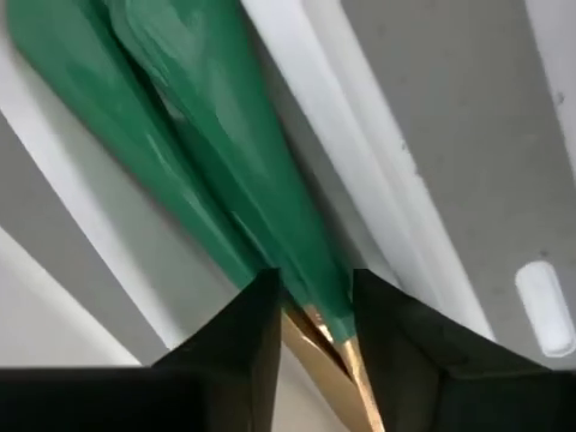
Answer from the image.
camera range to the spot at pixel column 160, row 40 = 75 millimeters
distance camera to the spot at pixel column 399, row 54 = 88 millimeters
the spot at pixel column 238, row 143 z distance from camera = 84 millimeters
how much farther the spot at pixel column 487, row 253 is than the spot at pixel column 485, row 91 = 21 millimeters
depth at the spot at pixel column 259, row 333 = 68 millimeters
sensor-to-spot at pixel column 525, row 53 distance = 89 millimeters
